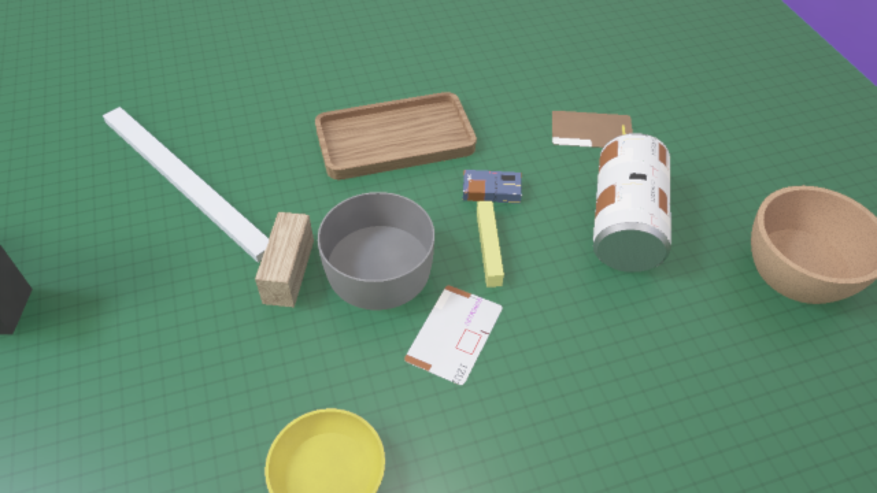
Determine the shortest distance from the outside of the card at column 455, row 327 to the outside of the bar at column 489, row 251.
1.4cm
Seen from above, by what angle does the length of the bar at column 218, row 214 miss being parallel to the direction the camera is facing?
47°
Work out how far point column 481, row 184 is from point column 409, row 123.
12.2cm
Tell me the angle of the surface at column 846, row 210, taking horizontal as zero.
84°
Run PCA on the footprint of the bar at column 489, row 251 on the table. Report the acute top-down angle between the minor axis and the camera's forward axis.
86°
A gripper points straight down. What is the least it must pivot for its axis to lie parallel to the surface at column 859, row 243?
15°
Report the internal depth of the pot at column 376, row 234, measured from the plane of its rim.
4.2cm
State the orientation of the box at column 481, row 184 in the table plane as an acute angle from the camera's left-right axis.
3°
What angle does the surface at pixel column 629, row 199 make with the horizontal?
16°
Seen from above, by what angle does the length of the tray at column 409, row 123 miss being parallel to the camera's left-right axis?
16°
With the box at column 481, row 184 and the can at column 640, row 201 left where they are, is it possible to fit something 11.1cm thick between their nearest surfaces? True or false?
false
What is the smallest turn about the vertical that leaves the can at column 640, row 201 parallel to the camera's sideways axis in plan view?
79°
